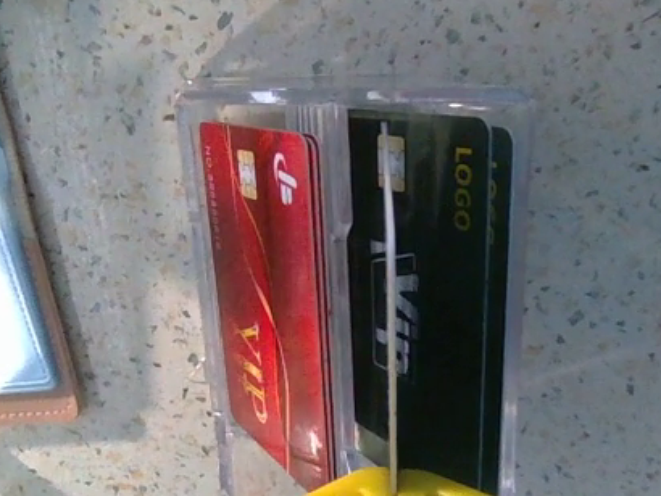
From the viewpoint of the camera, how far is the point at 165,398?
0.656 ft

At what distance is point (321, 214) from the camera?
123 millimetres

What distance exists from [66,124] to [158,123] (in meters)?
0.026

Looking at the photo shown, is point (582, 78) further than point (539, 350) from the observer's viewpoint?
No

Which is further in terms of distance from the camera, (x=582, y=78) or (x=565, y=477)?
(x=565, y=477)

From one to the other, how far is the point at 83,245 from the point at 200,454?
2.94 inches

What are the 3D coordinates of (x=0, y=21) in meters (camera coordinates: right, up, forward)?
(-0.086, 0.059, 0.175)

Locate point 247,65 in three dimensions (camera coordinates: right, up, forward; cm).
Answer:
(-2.1, 4.7, 16.8)

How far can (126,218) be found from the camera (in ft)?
0.607

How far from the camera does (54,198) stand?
18.7 centimetres

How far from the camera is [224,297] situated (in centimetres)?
17.2

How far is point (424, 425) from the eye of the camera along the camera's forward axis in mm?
128

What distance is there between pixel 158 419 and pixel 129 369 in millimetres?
19

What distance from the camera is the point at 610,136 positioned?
15.7 centimetres

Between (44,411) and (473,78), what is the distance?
16.2cm

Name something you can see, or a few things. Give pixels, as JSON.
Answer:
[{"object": "clear tray", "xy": [353, 100]}]

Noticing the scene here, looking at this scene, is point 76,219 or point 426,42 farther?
point 76,219

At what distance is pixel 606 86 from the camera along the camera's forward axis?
0.507 ft
